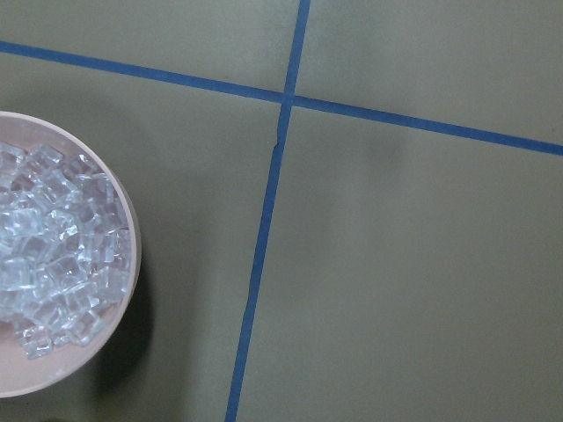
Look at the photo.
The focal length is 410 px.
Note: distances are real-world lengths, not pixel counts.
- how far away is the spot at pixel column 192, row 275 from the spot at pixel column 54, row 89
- 21.8 centimetres.
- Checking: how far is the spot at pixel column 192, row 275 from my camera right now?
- 38.5 centimetres.
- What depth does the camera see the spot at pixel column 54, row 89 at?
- 38.1 centimetres.
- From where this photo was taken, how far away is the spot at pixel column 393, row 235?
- 39.3 centimetres.
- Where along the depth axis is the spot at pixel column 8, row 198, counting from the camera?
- 32.4 centimetres.
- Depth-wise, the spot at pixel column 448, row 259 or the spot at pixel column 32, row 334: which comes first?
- The spot at pixel column 32, row 334.
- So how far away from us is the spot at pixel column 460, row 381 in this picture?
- 39.4 centimetres.
